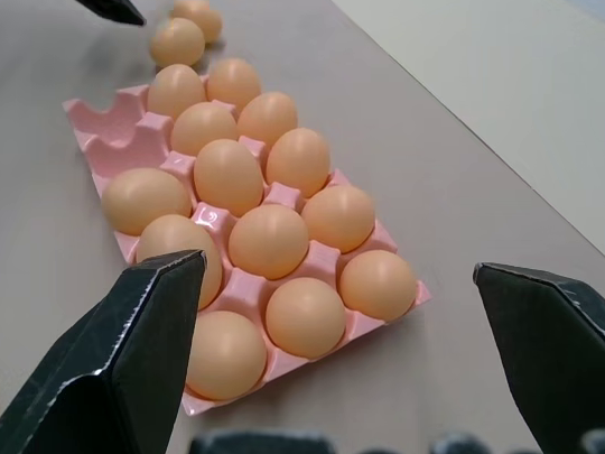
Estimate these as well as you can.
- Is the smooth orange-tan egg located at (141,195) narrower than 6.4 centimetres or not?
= Yes
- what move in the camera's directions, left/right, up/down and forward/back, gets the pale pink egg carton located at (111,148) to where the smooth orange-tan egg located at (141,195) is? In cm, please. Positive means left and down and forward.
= [-3.8, 3.5, -4.7]
